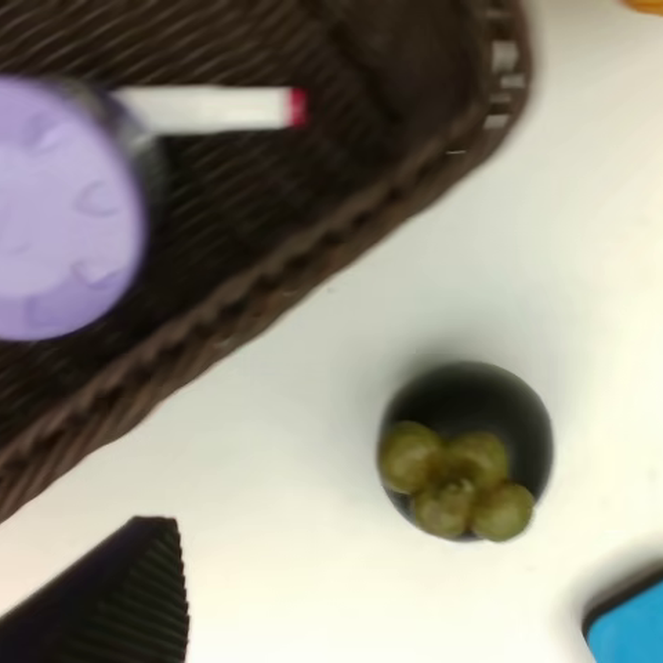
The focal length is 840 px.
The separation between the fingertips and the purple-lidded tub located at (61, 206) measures 0.164 m.
